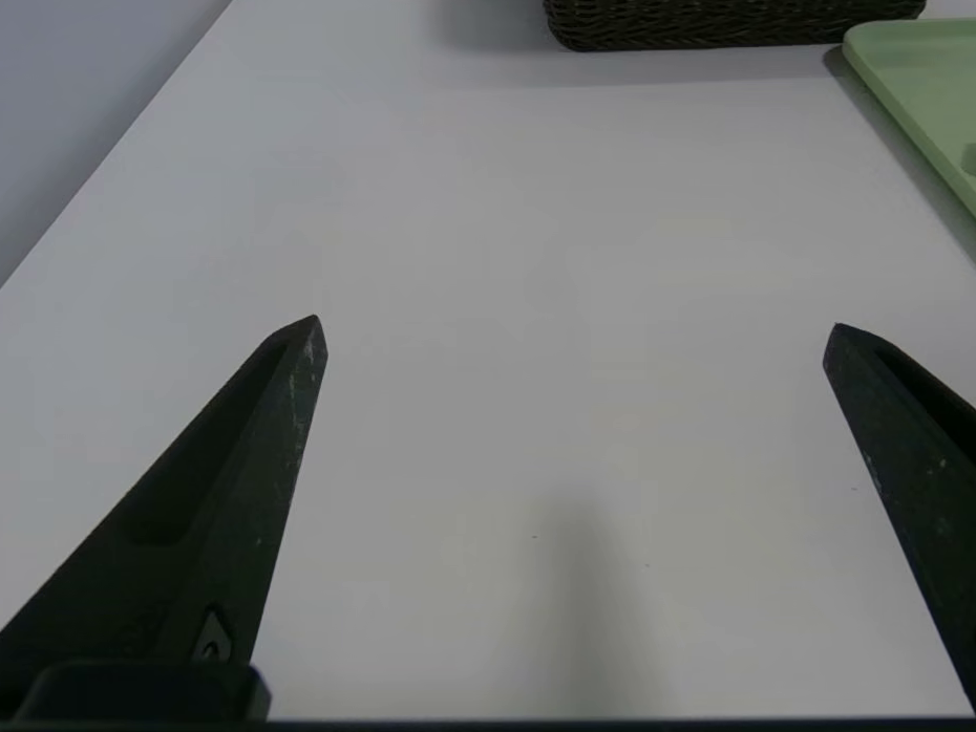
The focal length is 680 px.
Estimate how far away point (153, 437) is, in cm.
23.1
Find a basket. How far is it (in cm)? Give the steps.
Location: (610, 12)
Opposite edges: (547, 13), (918, 13)
Apparent size = 918 - 547 = 371 px
True size: about 23.4 cm
Distance from the camera = focal length * true size / apparent size = 680 * 23.4 / 371 = 42.9 cm
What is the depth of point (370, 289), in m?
0.281
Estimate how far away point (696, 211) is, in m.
0.309
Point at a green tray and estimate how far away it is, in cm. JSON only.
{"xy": [964, 74], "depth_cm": 38.9}
